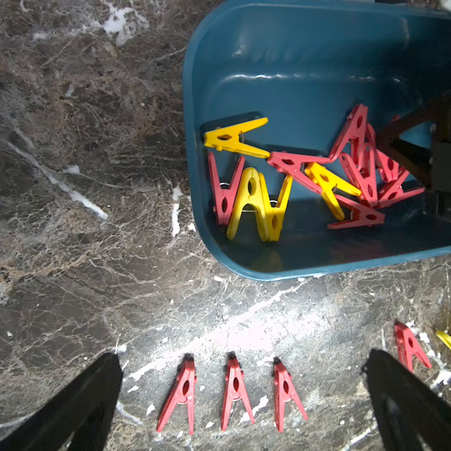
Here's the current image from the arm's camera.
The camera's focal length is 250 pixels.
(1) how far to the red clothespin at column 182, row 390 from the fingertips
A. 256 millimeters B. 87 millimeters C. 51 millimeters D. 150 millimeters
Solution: D
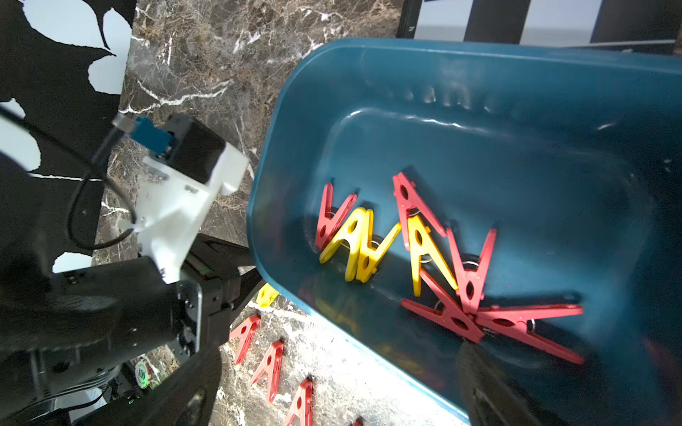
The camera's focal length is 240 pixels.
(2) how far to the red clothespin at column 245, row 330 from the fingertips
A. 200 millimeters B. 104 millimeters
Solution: A
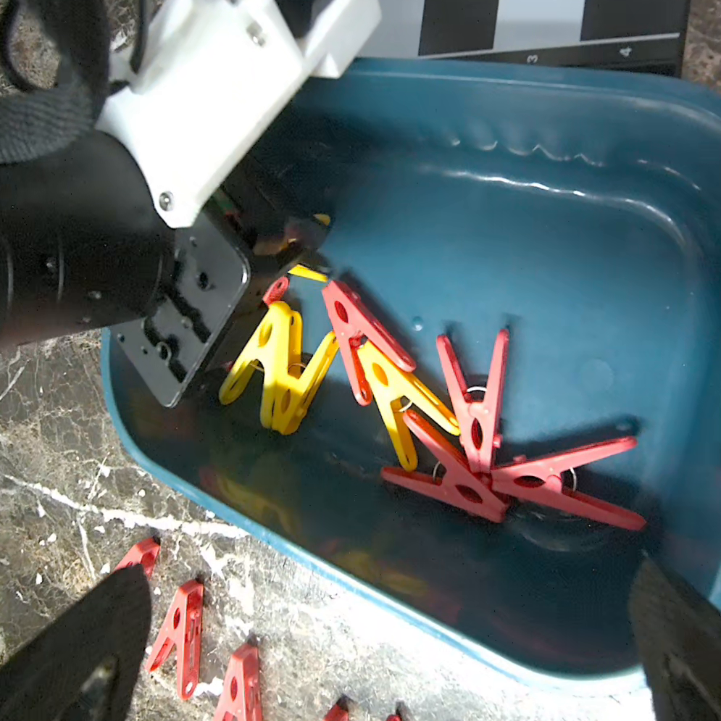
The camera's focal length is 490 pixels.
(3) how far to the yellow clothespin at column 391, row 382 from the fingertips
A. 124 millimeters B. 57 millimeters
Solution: A
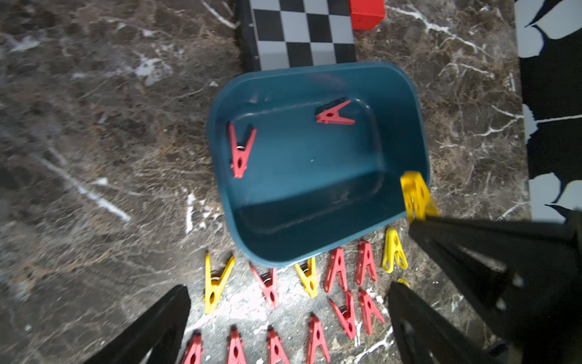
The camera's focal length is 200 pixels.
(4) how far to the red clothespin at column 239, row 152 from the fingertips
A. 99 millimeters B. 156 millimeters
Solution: B
